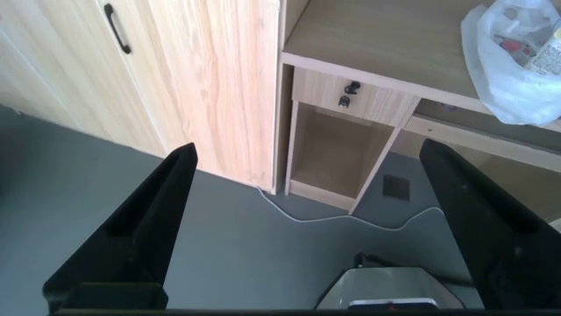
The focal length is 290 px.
Prompt: Which is closer to the camera if you compare the surface at <448, 98> and the surface at <274, 190>?
Response: the surface at <448, 98>

Prompt: Depth reading at the surface at <253, 176>?
Response: 109.9 centimetres

Prompt: What's the depth to the surface at <321, 74>?
Response: 66.0 centimetres

Prompt: closer one? the surface at <314, 147> / the surface at <232, 286>
Response: the surface at <232, 286>

Prompt: Along the viewing direction, how far away is the surface at <326, 208>?
Response: 120.3 centimetres

